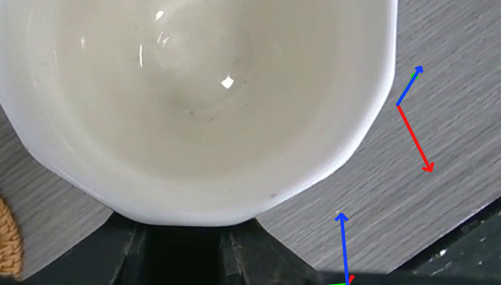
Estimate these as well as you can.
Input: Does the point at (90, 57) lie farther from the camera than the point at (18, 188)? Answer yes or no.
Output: no
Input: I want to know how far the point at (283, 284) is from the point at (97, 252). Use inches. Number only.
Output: 1.4
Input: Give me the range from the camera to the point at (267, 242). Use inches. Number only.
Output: 3.9
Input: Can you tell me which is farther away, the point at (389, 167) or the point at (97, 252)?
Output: point at (389, 167)
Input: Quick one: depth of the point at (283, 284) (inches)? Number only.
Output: 3.1
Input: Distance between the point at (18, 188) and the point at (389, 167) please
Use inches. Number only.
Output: 7.3
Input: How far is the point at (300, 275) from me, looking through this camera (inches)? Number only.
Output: 3.3
